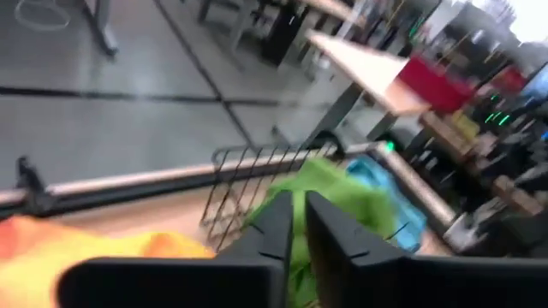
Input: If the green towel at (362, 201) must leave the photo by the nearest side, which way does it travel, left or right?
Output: Right.
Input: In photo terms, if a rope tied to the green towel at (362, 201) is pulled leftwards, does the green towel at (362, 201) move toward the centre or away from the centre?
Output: Toward the centre.
